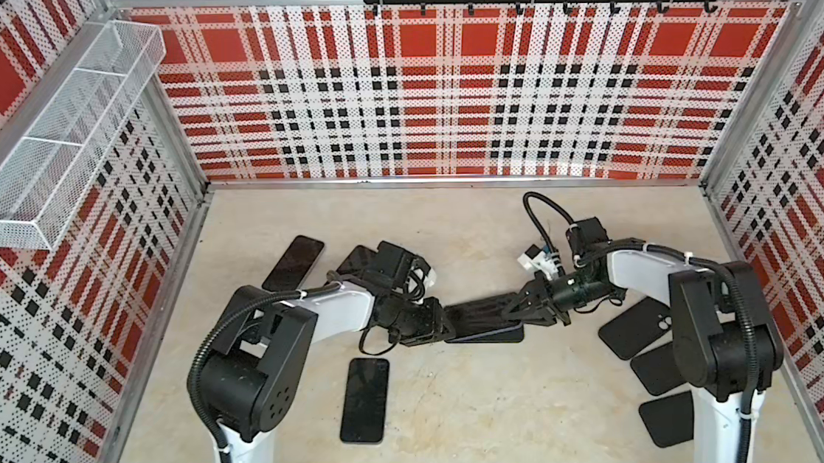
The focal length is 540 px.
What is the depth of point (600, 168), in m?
1.27
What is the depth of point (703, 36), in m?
1.00
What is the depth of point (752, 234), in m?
1.12
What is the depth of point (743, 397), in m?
0.58
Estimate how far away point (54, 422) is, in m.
0.81
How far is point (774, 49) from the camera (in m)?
0.99
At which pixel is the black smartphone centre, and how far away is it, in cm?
(363, 421), 88.3 cm
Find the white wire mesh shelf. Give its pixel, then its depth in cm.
(28, 203), 69.2 cm
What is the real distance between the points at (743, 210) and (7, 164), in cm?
129.3
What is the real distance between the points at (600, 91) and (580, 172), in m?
0.22
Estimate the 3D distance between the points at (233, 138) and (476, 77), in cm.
54.5
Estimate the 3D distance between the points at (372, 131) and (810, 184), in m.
0.85
